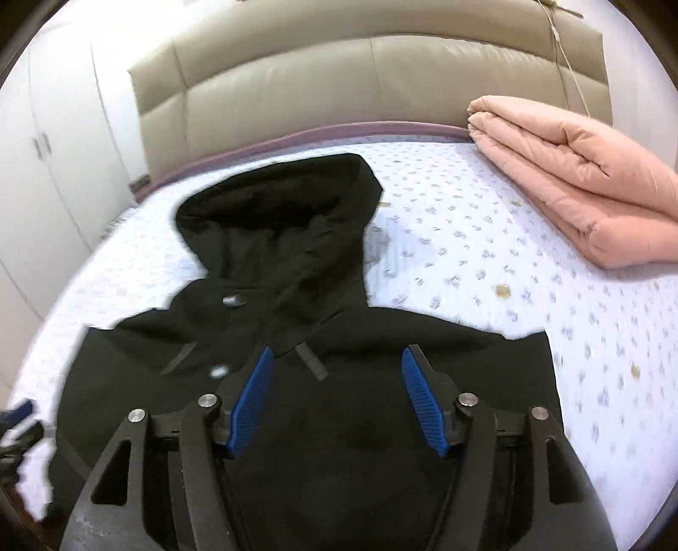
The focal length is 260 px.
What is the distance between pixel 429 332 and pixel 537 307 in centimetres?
14.6

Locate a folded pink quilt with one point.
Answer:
(585, 178)

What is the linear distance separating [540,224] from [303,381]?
401 mm

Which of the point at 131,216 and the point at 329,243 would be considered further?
the point at 131,216

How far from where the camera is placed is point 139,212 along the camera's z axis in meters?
0.70

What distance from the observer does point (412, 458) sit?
4.84 inches

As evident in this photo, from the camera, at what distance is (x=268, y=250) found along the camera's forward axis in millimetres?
295

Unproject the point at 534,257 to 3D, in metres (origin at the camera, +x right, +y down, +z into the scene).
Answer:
(0.251, -0.035, 0.261)

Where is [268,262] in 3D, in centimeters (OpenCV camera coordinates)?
(-7.4, -2.4, 27.7)

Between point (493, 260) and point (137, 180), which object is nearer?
point (493, 260)

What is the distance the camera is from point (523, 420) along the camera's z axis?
6.2 centimetres

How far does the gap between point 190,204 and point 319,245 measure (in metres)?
0.21

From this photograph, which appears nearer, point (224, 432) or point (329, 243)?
point (224, 432)

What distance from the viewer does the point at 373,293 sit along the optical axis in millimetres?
260

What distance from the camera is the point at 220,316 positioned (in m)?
0.24

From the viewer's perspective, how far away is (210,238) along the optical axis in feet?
1.01

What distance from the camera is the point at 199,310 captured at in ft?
0.80

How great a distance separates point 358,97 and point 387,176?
14.47 inches
